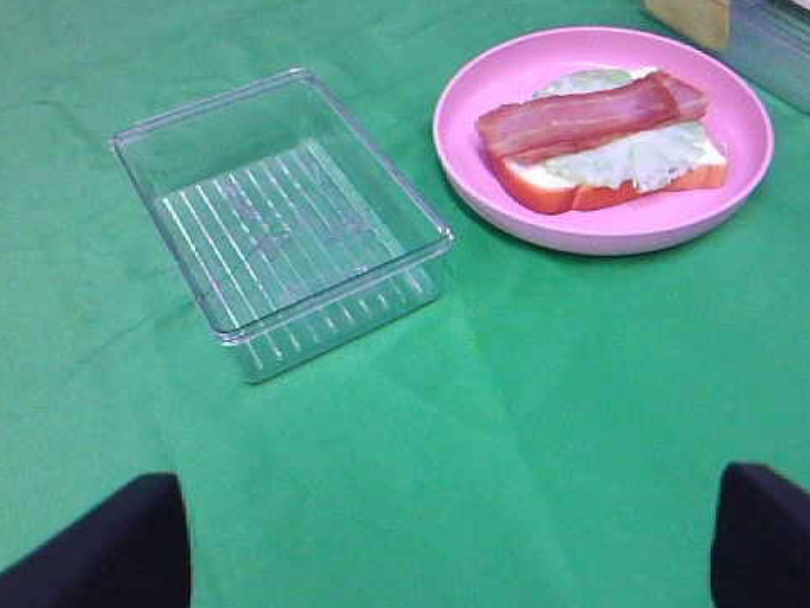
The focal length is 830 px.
Q: Sighting down the gripper, is the sandwich @ (607, 135) within 0.046 m of that line?
A: No
Q: How far do the arm's fingertips sit from the bacon @ (536, 130)?
A: The distance separating the bacon @ (536, 130) from the fingertips is 0.42 m.
Q: Would the hand remain short of the sandwich @ (607, 135) following a 0.3 m forward move along its axis?
A: Yes
